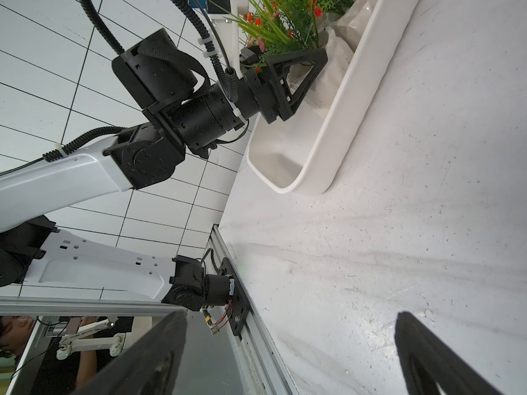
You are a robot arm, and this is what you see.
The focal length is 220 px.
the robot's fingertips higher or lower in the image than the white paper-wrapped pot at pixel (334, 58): lower
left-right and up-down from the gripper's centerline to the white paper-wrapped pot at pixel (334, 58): right 2.2 inches, up 4.3 inches
